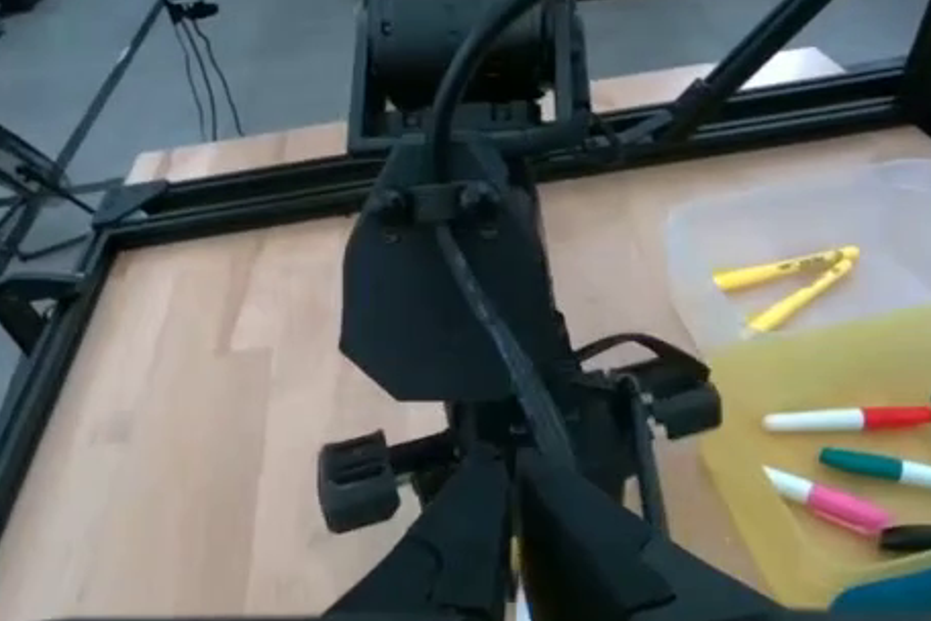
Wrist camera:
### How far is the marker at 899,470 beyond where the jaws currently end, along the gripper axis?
approximately 207 mm

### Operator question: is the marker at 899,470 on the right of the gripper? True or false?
true

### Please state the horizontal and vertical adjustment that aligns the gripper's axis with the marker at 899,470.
230 mm to the right and 119 mm down

